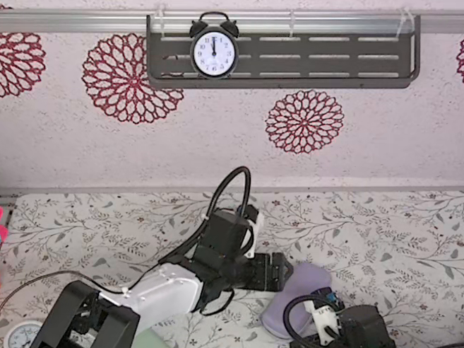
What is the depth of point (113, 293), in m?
0.606
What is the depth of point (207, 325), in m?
1.013
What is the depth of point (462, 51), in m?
1.022
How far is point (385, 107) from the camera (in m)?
1.123
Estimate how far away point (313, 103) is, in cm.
111.5
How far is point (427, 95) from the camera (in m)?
1.101
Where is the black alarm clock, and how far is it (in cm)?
(215, 54), 92.0 cm
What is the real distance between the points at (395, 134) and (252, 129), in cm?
31.9
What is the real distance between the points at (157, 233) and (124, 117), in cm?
26.0
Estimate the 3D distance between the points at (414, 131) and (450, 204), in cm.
19.6
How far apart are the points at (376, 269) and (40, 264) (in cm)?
70.8
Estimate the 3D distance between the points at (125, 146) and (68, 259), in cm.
28.7
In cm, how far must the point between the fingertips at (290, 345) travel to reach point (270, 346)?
3.9
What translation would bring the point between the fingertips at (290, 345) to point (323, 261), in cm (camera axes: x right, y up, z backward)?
9.4, 15.0, -15.6
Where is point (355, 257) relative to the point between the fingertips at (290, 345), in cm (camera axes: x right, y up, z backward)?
16.0, 15.7, -14.8
